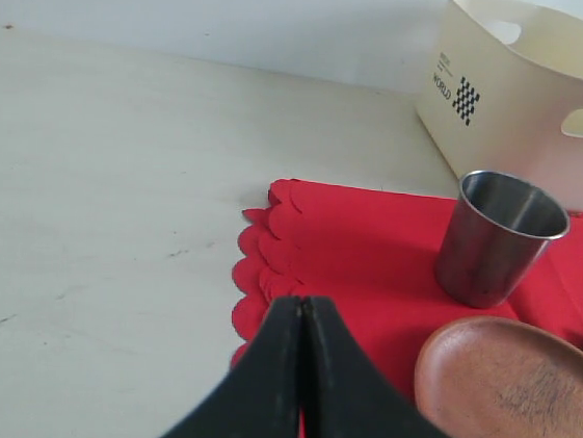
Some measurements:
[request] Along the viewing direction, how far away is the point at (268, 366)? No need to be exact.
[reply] The camera is 86 mm from the point at (268, 366).
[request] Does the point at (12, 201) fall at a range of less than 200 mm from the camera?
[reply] Nope
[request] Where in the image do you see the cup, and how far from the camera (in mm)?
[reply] (500, 236), 327 mm
